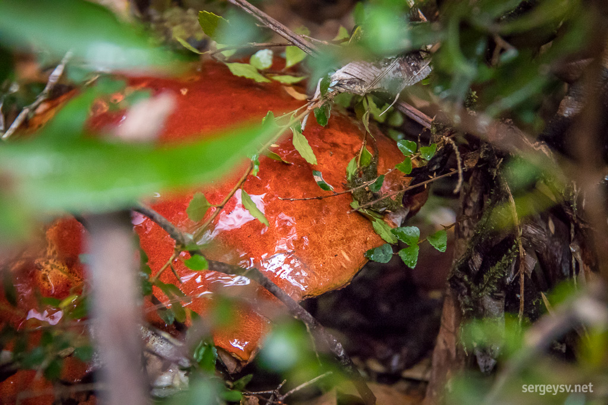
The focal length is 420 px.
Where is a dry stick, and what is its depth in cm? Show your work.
Position in the image: (336, 193)
Edges: (279, 199), (393, 169)
Span in the image = √((393 - 279)² + (199 - 169)²) = 118 px
Physical span ≈ 4.6 cm
Distance = focal length × physical span / span in the image = 420 × 4.6 / 118 = 16.4 cm
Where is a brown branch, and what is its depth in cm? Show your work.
Position in the image: (403, 191)
Edges: (348, 211), (456, 170)
Span in the image = √((456 - 348)² + (211 - 170)²) = 116 px
Physical span ≈ 4.6 cm
Distance = focal length × physical span / span in the image = 420 × 4.6 / 116 = 16.7 cm
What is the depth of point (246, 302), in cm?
15.6
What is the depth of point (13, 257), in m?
0.173
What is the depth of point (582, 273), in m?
0.168
